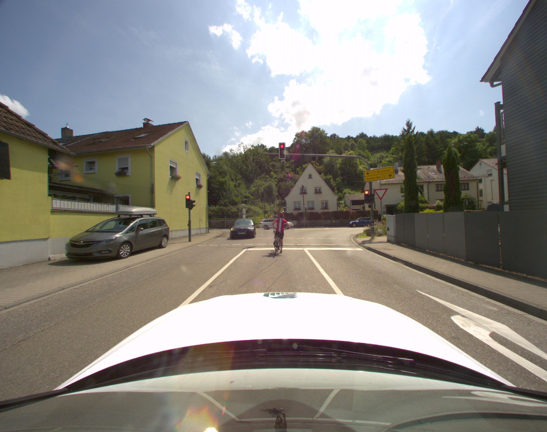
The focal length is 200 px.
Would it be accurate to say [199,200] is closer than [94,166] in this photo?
No

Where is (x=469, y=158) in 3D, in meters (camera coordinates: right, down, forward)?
(74.50, -21.58, 79.37)

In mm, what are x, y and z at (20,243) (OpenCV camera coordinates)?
(-8435, 922, 6733)

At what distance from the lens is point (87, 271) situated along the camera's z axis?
614cm

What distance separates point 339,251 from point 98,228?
1013 cm

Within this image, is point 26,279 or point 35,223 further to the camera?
point 35,223

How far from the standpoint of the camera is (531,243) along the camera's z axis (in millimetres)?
4420

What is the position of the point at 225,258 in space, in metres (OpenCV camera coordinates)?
(-1.90, 1.59, 7.51)

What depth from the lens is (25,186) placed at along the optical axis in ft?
22.5

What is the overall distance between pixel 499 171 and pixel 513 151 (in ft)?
6.74

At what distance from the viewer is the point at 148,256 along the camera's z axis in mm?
8489

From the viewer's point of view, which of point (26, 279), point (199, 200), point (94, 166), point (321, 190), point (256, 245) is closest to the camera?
point (26, 279)

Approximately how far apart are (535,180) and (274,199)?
5417 centimetres

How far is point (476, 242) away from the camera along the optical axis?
563 cm

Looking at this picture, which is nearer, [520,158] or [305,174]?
[520,158]

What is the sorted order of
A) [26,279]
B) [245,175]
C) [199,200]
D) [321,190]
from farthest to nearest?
1. [245,175]
2. [321,190]
3. [199,200]
4. [26,279]

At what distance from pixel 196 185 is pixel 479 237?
1904cm

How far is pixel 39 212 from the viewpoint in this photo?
7210mm

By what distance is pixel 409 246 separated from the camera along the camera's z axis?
8790mm

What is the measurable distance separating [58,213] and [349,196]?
55.8 meters

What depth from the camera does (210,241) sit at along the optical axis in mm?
13795

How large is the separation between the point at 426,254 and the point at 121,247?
1119cm

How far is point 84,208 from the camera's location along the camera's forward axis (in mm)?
8875
